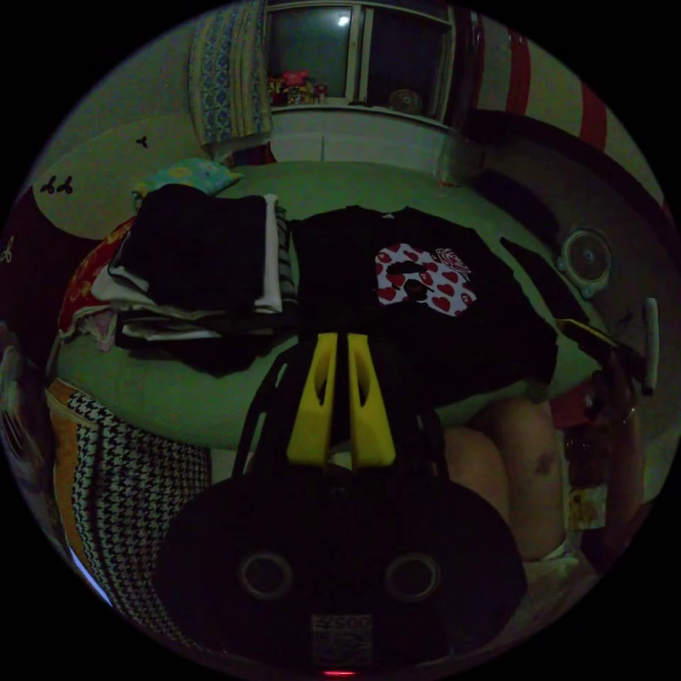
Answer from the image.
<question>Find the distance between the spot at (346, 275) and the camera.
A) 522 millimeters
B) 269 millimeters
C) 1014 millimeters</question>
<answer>A) 522 millimeters</answer>
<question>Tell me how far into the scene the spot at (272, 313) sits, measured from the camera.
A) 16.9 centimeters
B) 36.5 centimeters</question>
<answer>B) 36.5 centimeters</answer>
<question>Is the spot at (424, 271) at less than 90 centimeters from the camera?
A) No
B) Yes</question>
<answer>B) Yes</answer>
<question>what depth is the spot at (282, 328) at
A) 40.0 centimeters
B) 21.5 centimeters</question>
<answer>A) 40.0 centimeters</answer>
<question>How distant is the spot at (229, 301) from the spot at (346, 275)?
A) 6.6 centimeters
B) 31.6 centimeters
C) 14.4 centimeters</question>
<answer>B) 31.6 centimeters</answer>
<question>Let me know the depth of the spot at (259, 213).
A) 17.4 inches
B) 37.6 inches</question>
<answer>A) 17.4 inches</answer>
